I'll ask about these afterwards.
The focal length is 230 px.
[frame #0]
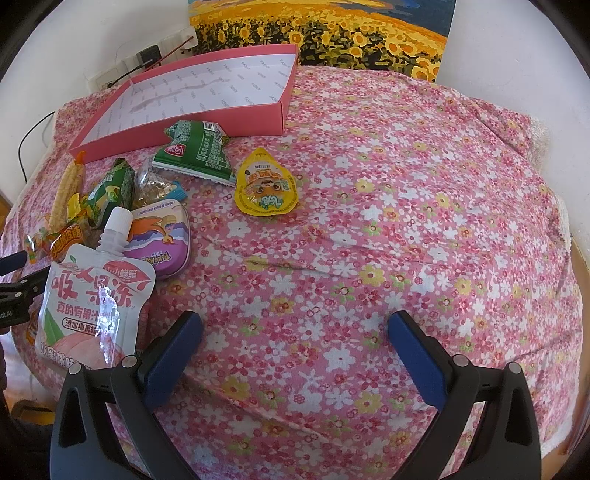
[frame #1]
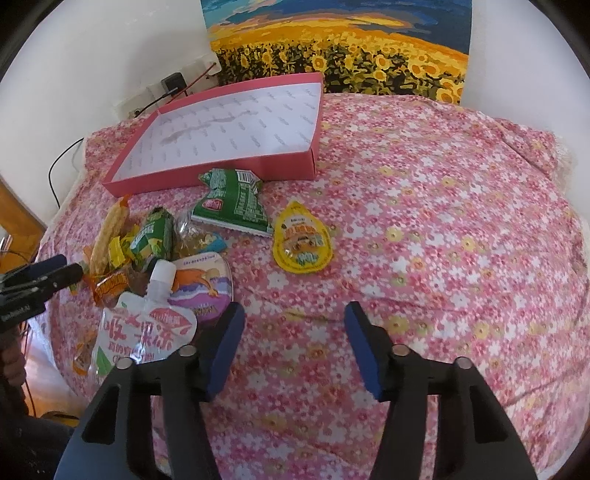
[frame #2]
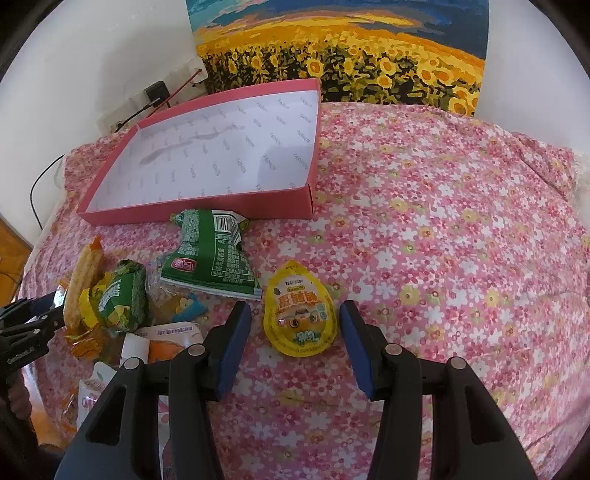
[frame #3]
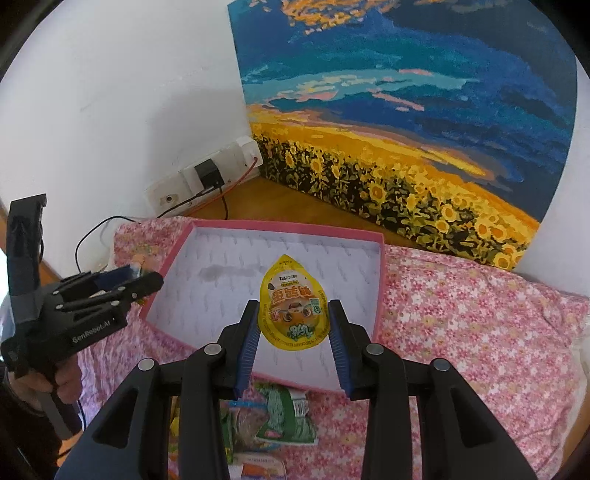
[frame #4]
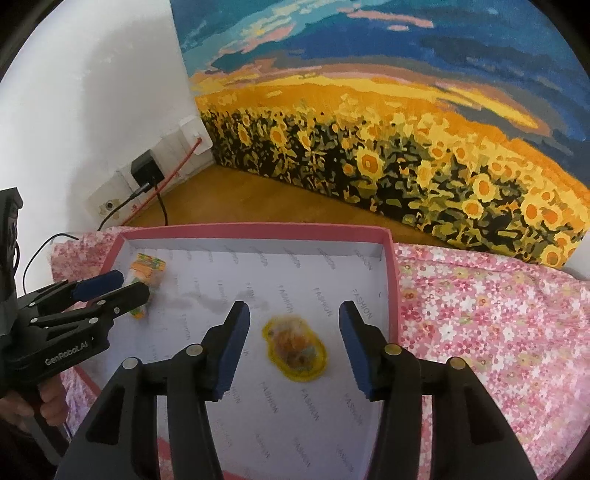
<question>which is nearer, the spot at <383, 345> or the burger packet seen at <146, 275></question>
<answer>spot at <383, 345></answer>
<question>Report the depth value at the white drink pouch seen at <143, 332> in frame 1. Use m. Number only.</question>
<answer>0.097</answer>
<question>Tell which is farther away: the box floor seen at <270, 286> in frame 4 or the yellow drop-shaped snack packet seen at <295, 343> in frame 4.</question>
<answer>box floor</answer>
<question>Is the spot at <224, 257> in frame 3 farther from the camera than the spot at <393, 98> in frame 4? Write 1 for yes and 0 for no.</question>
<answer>1</answer>
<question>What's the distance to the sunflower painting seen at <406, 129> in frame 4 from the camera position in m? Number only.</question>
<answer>0.143</answer>
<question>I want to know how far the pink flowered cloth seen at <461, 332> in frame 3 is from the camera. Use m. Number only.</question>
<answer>0.184</answer>
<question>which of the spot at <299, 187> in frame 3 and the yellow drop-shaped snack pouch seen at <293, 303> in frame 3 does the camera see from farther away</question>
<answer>spot at <299, 187> in frame 3</answer>
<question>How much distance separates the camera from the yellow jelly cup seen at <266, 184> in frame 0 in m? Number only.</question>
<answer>0.126</answer>
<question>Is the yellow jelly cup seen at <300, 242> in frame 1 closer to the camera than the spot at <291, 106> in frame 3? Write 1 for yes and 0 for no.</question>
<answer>1</answer>
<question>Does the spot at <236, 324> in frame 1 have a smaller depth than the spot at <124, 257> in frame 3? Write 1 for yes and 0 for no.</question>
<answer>1</answer>
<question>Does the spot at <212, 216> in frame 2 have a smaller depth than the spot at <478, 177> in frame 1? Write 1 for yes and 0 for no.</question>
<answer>1</answer>
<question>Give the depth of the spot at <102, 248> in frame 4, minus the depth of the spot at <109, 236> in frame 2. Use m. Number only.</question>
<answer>0.044</answer>
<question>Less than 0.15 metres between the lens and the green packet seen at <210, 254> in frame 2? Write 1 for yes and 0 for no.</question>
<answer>1</answer>
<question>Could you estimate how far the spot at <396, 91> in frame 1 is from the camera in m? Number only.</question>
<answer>0.241</answer>
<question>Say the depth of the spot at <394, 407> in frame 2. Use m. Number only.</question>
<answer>0.047</answer>
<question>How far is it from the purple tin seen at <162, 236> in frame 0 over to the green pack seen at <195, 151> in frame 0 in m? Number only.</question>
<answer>0.057</answer>
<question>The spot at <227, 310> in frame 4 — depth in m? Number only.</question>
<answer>0.163</answer>
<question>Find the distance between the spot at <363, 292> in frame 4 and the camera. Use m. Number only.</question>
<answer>0.148</answer>
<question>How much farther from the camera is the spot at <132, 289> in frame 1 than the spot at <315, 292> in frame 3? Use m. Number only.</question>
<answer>0.020</answer>
